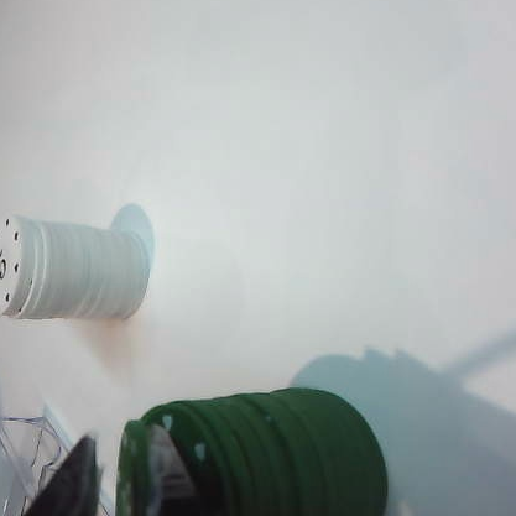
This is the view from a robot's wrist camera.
Is moving up or moving down in the wrist cam view what aims the gripper at the chip at column 135, row 467?
Answer: Camera frame says down.
I need the approach-axis distance from the fingertips to the chip at column 135, row 467. I need it in centimeters.
Answer: Looks like 1.6 cm.
